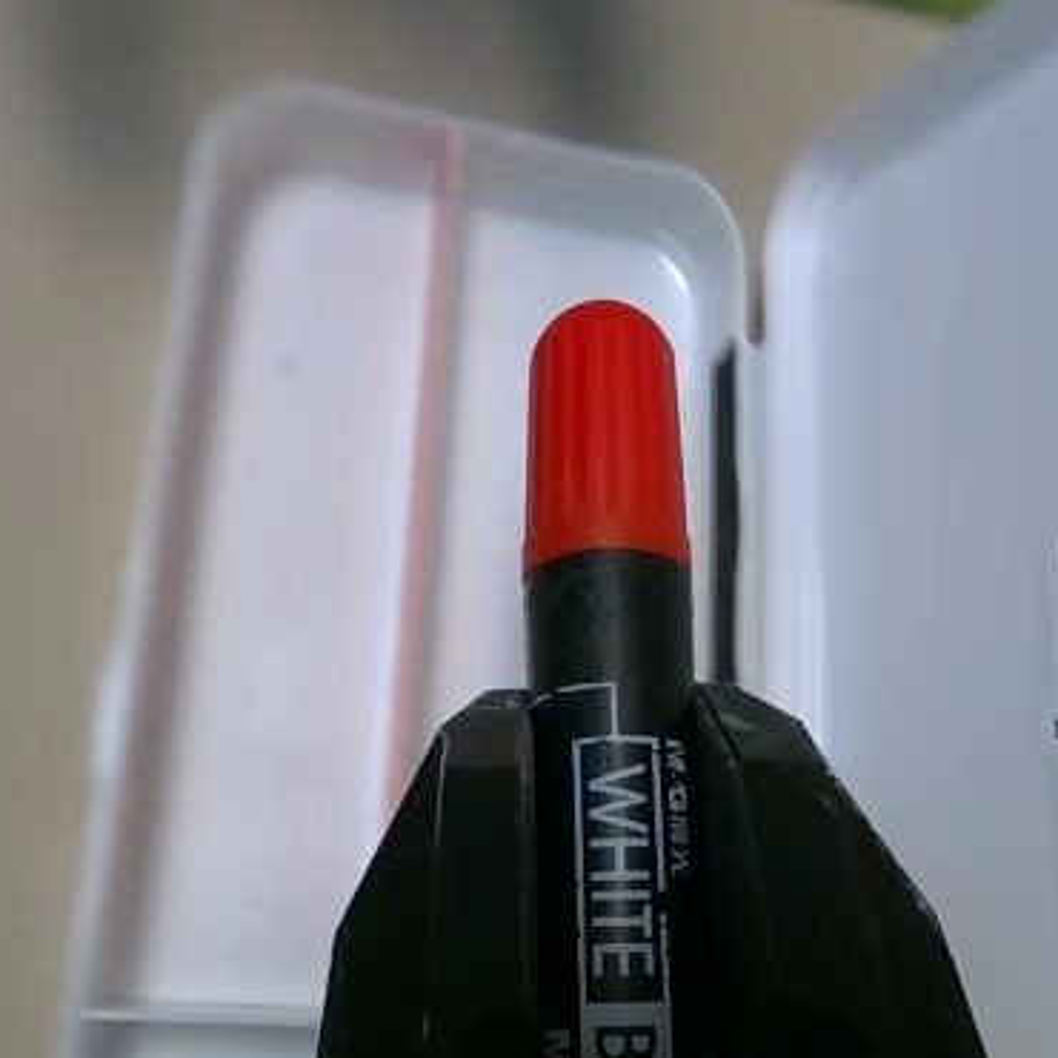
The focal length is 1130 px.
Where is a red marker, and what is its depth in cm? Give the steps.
Pixel: (601, 521)
Edge pixels: (536, 754), (684, 751)
Apparent span = sqrt((684 - 536)^2 + (754 - 751)^2) = 148 px
Actual span: about 1.4 cm
Distance from the camera = focal length * actual span / apparent span = 1130 * 1.4 / 148 = 10.7 cm
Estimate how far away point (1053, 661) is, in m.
0.137
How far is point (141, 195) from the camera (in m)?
0.178
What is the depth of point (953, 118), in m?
0.165
